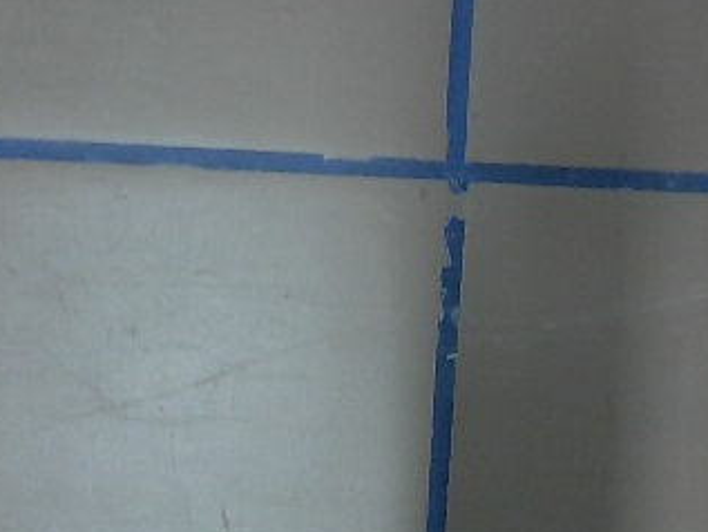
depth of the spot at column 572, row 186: 49.3 cm
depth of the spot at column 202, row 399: 51.1 cm
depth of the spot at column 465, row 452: 51.3 cm
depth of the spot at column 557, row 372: 50.6 cm
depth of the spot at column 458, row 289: 50.1 cm
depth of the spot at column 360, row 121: 49.1 cm
